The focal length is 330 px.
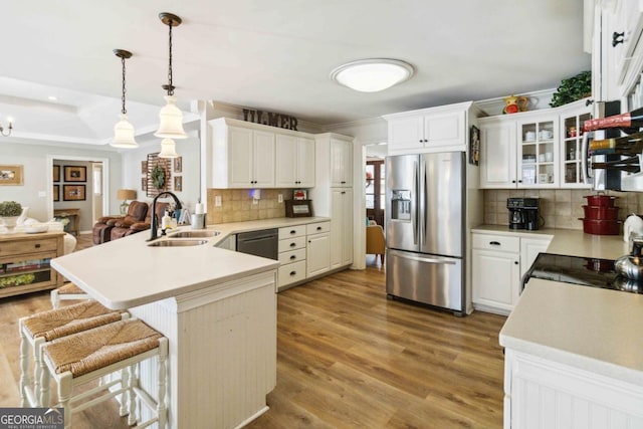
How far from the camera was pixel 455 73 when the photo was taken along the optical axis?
9.97 feet

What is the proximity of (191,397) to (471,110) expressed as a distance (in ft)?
11.4

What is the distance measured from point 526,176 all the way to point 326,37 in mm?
2532

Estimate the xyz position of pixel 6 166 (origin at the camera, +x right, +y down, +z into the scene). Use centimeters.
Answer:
(-693, -106, 732)

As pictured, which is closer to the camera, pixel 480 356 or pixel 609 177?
pixel 609 177

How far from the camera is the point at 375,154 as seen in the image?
27.6ft

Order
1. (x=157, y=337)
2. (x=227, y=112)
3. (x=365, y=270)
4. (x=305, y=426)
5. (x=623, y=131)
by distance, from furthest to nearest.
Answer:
(x=365, y=270), (x=227, y=112), (x=305, y=426), (x=157, y=337), (x=623, y=131)

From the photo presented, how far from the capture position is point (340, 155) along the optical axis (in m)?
5.00

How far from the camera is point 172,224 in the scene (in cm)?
339

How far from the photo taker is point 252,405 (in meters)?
1.86

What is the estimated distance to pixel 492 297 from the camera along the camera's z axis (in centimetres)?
341

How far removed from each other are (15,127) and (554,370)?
908cm

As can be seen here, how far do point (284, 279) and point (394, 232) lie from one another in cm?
147

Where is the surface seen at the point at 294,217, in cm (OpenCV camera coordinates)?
(-39, 4, 489)

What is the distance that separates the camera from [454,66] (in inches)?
113

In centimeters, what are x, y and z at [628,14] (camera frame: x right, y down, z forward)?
(82, -53, 89)

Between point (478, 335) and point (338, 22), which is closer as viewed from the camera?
point (338, 22)

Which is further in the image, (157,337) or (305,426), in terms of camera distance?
(305,426)

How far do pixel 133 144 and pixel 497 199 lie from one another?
3861 millimetres

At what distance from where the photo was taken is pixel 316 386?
2.21m

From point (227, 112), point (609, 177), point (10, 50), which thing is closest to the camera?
point (609, 177)

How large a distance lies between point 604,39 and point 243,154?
336cm

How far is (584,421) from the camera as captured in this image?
2.75 ft
